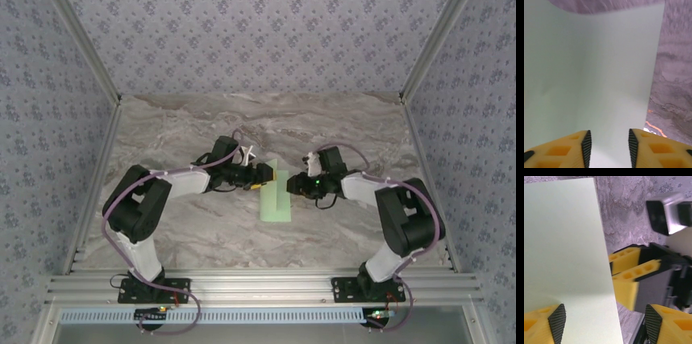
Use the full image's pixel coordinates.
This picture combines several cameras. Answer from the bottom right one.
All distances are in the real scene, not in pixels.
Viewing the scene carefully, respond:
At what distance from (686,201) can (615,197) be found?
162 mm

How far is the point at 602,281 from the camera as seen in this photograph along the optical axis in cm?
9.5

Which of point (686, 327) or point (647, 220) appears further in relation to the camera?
point (647, 220)

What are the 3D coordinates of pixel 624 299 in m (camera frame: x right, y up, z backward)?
(0.016, -0.040, -0.139)

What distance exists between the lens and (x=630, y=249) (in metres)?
0.189

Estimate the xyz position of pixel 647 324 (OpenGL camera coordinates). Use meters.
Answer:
(0.026, -0.043, -0.091)

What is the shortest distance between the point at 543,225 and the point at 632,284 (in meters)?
0.090

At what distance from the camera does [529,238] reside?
0.075 metres

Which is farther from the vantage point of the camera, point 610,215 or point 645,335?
point 645,335

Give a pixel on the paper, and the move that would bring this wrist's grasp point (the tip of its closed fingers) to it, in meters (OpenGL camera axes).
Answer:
(545, 246), offset (-0.034, 0.043, 0.014)

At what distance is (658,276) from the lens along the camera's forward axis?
0.130m

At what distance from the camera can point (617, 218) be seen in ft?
0.894

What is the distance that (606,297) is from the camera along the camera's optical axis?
0.101 meters

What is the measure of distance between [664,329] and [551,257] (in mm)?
72

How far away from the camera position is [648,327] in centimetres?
8.8

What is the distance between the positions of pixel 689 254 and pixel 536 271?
0.155 meters

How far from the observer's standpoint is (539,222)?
0.074 metres
